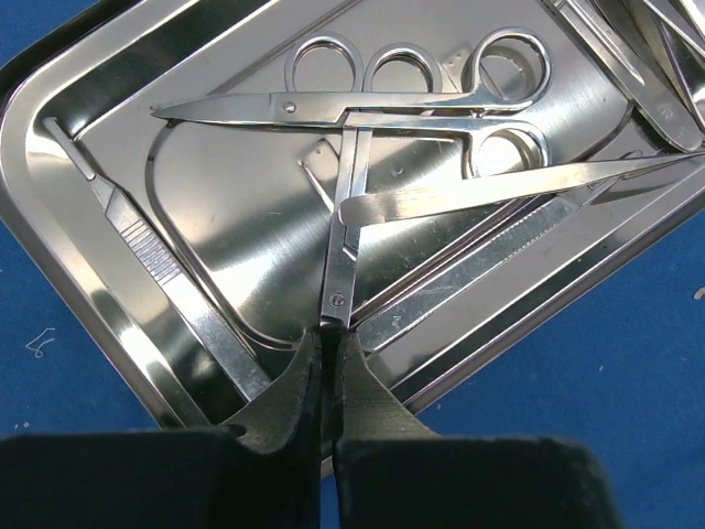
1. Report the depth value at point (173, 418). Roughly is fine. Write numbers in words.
Fourteen centimetres.
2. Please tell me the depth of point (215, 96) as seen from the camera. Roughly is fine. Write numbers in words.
Fifteen centimetres.
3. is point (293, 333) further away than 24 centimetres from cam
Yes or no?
No.
